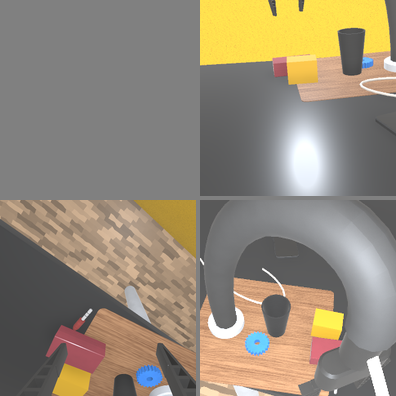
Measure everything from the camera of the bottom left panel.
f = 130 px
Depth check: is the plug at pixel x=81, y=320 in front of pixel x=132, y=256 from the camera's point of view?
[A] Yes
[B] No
A
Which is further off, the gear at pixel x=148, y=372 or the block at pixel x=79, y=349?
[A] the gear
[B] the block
A
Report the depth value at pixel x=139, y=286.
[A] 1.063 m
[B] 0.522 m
A
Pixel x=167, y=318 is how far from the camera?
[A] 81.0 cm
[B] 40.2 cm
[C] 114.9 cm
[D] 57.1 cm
C
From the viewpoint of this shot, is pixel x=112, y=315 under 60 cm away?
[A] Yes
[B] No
A
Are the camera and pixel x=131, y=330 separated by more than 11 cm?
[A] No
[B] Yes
B
